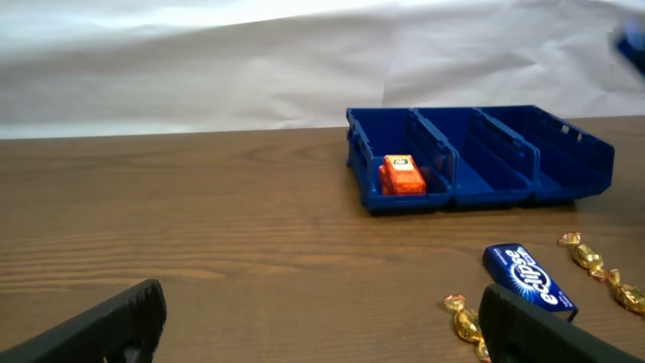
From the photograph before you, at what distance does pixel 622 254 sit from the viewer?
34.4 cm

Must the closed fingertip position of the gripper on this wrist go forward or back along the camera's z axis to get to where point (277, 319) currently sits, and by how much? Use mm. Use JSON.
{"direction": "forward", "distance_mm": 180}

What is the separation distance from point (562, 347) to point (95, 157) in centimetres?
60.2

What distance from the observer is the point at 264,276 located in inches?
12.43

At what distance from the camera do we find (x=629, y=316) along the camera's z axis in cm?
28.2

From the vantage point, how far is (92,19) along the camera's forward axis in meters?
0.48

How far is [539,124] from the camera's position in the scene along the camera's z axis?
47.8cm

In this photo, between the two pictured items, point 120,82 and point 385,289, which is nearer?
point 385,289

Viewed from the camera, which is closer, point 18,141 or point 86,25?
point 86,25

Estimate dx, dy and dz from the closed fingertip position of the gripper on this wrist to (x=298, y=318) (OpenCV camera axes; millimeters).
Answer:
(-14, 80, 182)

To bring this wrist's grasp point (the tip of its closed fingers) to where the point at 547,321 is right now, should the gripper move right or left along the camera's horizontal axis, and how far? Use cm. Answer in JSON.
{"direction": "right", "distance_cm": 5.0}

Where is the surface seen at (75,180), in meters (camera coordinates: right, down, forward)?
(-0.338, -0.002, 0.456)

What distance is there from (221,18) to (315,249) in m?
0.39

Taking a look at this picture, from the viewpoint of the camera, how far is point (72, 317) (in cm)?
27.5

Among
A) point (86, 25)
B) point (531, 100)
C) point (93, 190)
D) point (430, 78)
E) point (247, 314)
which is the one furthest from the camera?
point (531, 100)

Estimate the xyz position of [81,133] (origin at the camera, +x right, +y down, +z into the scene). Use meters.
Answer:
(-0.415, -0.086, 0.574)

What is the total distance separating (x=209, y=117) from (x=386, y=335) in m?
0.47

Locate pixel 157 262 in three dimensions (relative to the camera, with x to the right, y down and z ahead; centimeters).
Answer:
(-15.9, 8.1, 32.8)

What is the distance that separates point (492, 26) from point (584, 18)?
17.2 centimetres

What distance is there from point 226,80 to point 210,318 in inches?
15.92

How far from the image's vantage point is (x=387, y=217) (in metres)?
0.40

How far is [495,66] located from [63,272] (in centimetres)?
70.8

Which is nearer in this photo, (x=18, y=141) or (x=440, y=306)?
(x=440, y=306)

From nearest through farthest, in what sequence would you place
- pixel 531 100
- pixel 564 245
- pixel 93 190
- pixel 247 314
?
pixel 247 314
pixel 564 245
pixel 93 190
pixel 531 100

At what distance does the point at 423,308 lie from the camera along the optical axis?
28.7 centimetres

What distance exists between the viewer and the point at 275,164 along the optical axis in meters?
0.50

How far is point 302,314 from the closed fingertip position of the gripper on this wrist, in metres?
0.20
